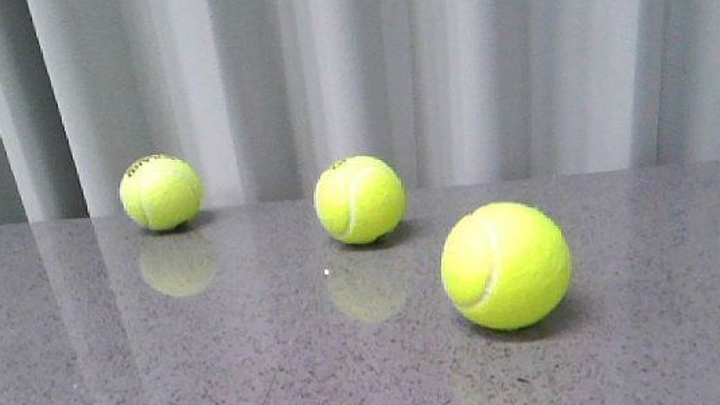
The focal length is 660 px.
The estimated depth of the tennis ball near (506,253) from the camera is 12.7 in.
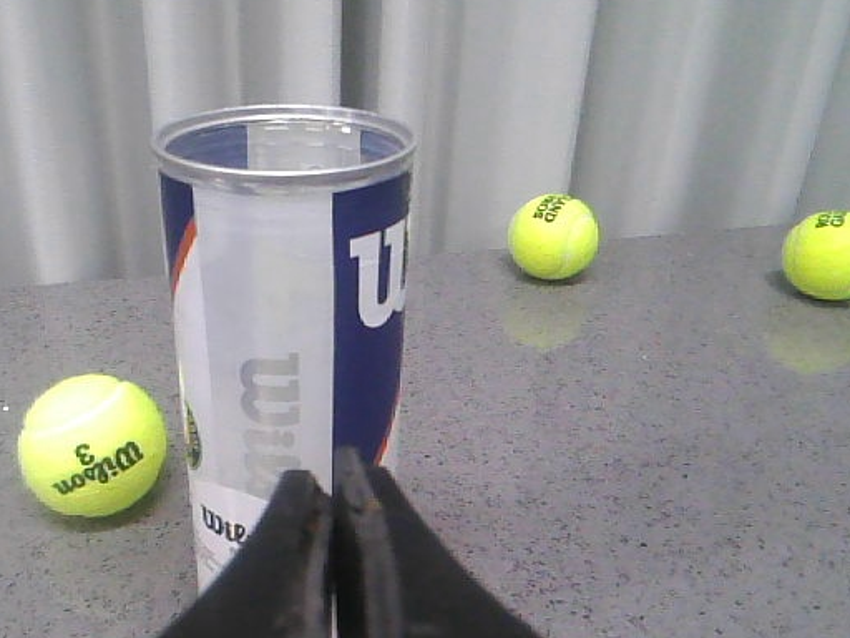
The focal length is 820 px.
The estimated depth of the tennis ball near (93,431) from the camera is 14.4 in.
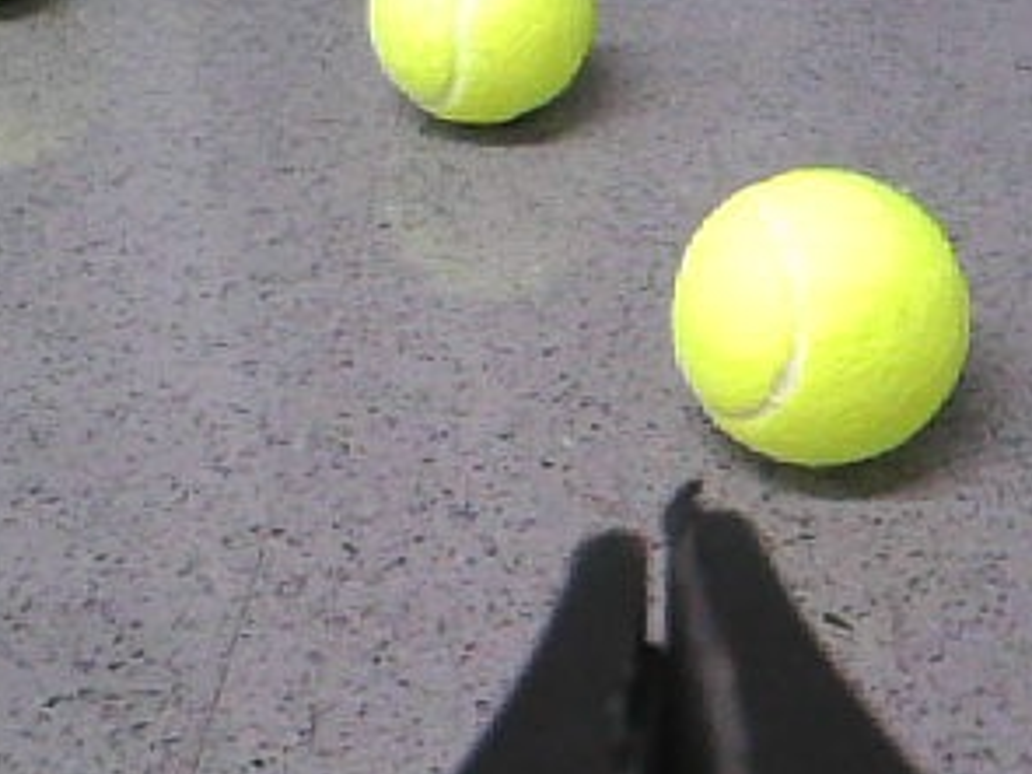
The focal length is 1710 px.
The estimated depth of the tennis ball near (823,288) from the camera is 14.3 in.
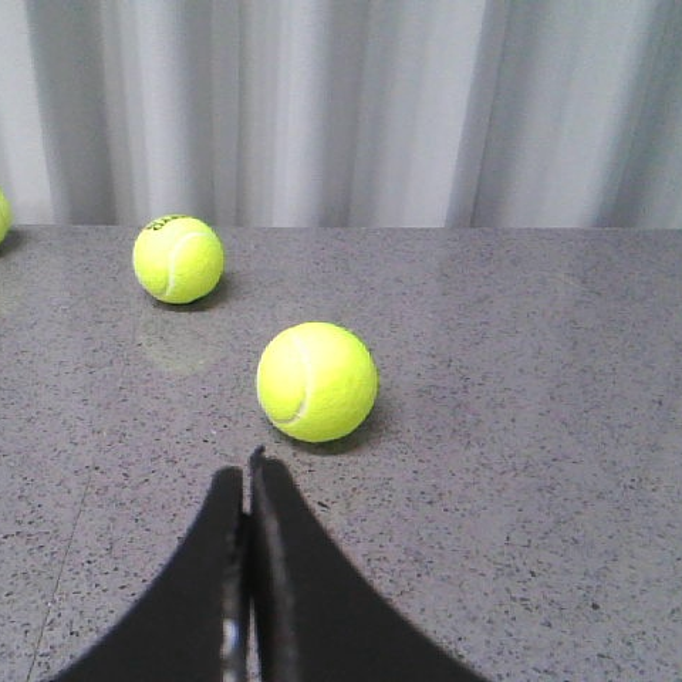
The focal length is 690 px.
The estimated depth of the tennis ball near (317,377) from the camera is 14.3 in.
